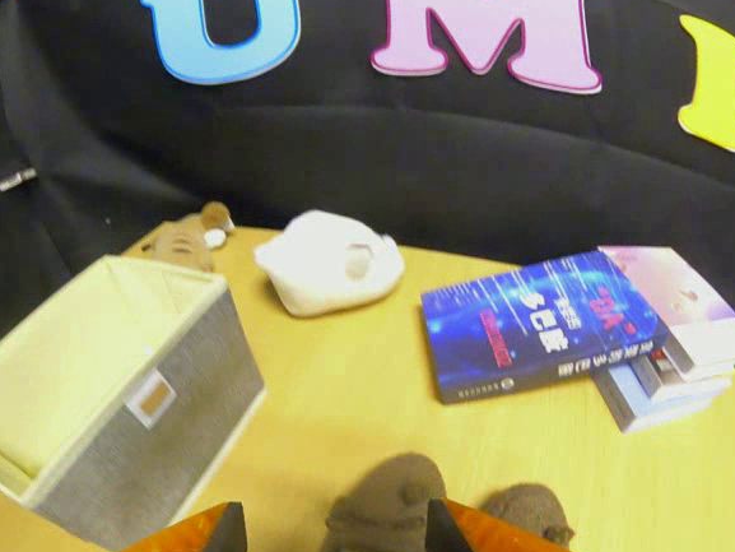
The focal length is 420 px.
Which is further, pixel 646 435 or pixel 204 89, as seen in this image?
pixel 204 89

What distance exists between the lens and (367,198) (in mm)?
749

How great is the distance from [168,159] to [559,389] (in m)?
0.863

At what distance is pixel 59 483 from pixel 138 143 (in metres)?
0.839

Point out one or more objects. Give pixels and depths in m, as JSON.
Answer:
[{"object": "small brown toy", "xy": [185, 237], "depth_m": 0.681}, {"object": "wooden table", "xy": [338, 400], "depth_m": 0.431}, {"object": "storage box", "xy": [108, 394], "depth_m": 0.238}]

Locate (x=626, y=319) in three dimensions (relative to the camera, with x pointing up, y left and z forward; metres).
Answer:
(-0.041, -0.280, 0.389)

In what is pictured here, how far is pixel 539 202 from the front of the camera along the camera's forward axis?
0.661 metres

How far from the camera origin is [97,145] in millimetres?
802

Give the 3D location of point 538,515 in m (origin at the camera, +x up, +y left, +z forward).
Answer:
(-0.197, -0.134, 0.244)

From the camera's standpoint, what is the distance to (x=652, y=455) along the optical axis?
1.075 ft

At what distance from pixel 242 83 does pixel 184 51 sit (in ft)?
0.505

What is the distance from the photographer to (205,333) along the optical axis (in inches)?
13.18

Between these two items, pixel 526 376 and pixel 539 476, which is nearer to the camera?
pixel 539 476

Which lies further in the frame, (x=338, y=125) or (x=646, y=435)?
(x=338, y=125)

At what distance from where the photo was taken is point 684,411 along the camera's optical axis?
1.177 ft

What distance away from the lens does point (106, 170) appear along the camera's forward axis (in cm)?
82.9

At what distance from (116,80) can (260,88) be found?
36.0 centimetres

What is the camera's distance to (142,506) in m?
0.258
